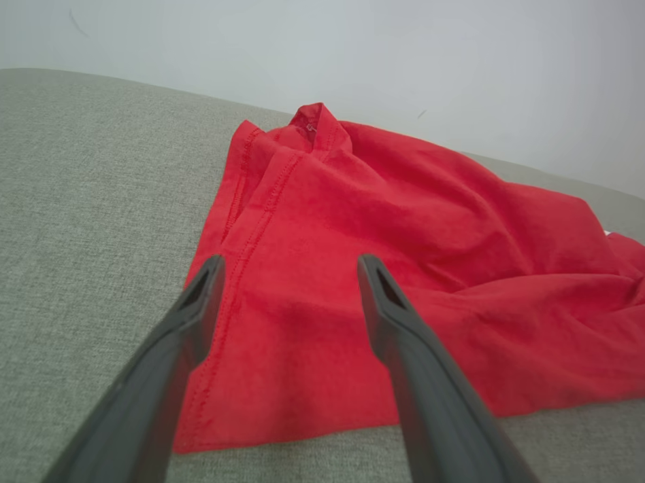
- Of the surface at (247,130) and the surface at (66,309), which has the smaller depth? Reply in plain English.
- The surface at (66,309) is nearer.
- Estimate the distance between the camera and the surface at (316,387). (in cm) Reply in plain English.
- Estimated at 15.0 centimetres.
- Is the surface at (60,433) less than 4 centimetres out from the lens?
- No
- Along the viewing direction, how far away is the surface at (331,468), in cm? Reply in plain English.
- I'd estimate 13.7 centimetres.
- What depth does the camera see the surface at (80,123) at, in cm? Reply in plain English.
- Maybe 24.4 centimetres.
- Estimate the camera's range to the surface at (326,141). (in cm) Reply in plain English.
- 25.1 centimetres or so.
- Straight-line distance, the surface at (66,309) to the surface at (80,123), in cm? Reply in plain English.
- Around 18.3 centimetres, point to point.
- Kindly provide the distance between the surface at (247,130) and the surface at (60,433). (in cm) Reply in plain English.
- My estimate is 20.8 centimetres.
